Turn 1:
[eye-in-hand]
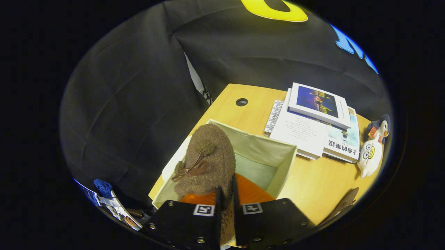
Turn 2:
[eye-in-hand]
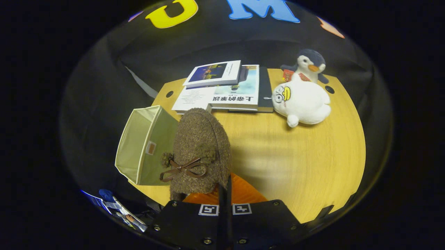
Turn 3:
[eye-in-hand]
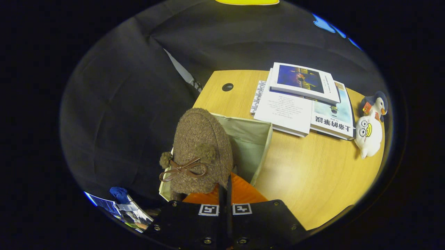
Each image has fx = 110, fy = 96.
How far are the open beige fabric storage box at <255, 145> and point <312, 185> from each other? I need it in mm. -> 249
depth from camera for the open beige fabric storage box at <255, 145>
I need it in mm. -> 337
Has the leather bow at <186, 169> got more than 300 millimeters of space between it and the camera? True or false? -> false
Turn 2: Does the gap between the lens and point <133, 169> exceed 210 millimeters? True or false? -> true
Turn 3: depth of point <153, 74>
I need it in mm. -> 547
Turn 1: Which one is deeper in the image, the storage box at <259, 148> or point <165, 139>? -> point <165, 139>
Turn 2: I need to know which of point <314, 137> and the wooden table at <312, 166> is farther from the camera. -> point <314, 137>
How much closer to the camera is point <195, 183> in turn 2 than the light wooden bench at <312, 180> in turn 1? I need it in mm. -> 140
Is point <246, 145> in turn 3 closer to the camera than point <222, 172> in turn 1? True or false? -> false
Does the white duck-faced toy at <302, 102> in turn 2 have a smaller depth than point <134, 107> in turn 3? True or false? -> true
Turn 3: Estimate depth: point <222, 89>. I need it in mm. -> 524
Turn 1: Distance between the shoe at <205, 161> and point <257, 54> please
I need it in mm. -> 572
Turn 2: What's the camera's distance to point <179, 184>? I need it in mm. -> 101
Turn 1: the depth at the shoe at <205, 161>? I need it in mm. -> 126
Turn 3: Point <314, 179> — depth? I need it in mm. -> 237
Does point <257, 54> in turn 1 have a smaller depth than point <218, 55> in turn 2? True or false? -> true
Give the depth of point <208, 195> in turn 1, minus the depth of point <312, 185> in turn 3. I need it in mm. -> -143
